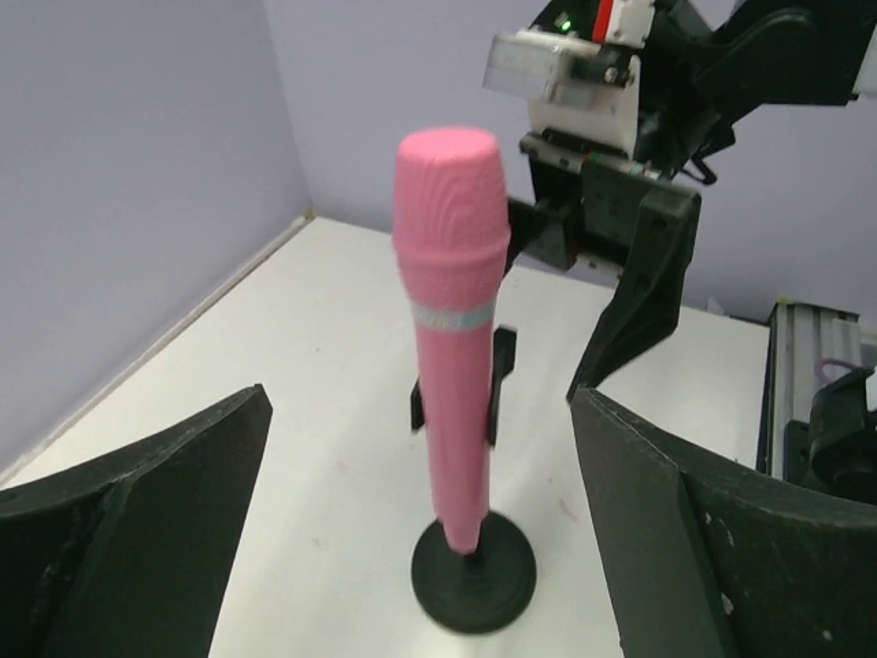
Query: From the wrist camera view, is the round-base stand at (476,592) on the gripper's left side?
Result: Nope.
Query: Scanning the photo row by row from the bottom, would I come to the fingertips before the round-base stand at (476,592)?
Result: Nope.
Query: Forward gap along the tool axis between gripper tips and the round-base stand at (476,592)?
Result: 0.040 metres.
